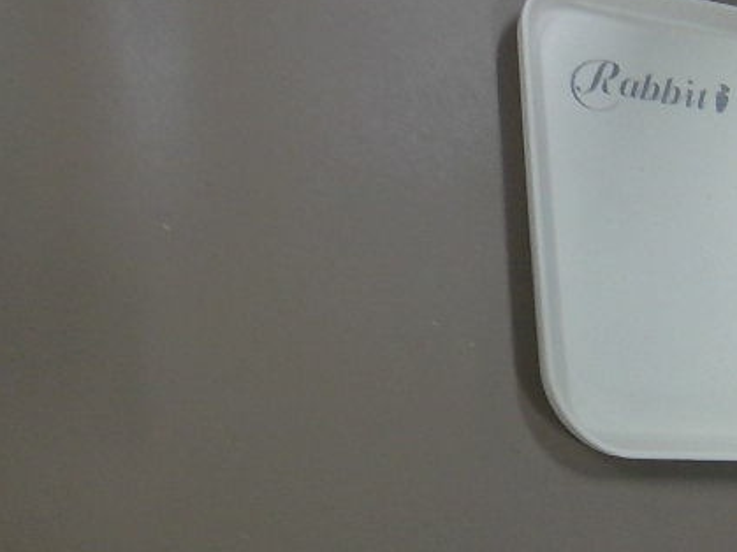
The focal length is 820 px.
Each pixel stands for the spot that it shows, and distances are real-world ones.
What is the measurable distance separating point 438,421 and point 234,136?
0.14 m

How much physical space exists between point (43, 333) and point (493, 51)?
227 millimetres

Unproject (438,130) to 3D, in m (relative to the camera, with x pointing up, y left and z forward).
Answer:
(0.062, -0.030, 0.353)

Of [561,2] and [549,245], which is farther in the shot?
[561,2]

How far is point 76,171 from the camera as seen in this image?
30.3cm

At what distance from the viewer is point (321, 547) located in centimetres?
28.7

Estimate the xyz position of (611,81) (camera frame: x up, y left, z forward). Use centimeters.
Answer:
(9.1, -11.3, 38.5)

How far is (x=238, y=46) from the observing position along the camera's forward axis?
1.108ft

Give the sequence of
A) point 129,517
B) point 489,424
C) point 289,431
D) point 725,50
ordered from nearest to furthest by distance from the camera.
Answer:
point 129,517 < point 289,431 < point 489,424 < point 725,50

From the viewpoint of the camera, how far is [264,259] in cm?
31.3

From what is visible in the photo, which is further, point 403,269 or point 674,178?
point 674,178

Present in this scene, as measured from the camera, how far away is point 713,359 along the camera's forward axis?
1.166ft

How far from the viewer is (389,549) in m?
0.29

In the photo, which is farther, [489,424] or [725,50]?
[725,50]

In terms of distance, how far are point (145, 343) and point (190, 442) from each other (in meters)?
0.04

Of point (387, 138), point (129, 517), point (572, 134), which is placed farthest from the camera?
point (572, 134)

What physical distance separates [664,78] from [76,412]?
30.3cm

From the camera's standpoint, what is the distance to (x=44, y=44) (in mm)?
315

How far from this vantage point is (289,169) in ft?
1.07

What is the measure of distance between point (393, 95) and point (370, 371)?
121mm

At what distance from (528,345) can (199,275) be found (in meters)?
0.13

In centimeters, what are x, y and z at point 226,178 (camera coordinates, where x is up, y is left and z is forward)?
(3.8, 5.5, 31.9)

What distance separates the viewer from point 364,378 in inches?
12.20
